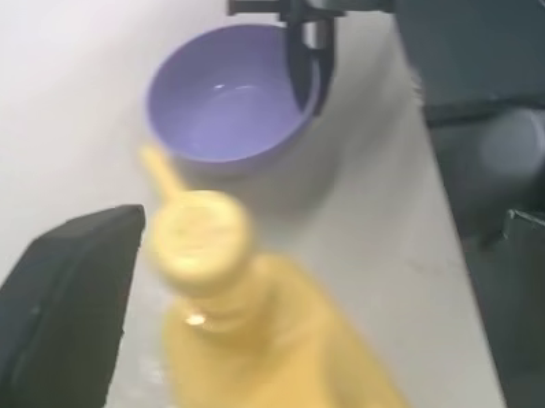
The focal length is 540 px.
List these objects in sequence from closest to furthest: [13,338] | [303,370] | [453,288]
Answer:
[13,338]
[303,370]
[453,288]

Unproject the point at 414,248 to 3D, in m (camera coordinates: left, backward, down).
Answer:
(-0.098, -0.371, 0.031)

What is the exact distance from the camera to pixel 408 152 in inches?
16.09

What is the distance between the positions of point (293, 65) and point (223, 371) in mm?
244

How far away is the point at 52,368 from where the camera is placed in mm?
65

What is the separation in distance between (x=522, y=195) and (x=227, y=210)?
404mm

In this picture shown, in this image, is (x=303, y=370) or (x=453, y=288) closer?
(x=303, y=370)

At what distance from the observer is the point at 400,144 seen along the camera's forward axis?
41.2 centimetres

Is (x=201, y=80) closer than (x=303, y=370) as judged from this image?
No

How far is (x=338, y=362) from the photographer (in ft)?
0.597

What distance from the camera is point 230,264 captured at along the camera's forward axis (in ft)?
0.465

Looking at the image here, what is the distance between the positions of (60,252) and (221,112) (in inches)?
13.67

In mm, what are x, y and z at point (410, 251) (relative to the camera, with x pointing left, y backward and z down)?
(-95, -370, 32)

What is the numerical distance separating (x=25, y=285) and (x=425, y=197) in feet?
1.158

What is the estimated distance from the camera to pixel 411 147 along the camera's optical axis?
0.411 m

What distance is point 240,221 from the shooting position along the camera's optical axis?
0.487 ft

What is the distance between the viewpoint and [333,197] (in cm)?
39.1

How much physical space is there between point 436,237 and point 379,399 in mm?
210

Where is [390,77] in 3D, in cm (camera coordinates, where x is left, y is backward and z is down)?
(-9.8, -44.1, -10.5)

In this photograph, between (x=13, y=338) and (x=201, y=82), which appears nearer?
(x=13, y=338)

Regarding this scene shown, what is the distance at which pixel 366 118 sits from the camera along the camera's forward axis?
42.2 cm

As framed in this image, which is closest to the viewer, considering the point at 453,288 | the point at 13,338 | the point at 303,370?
the point at 13,338

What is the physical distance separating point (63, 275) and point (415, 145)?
1.222 ft
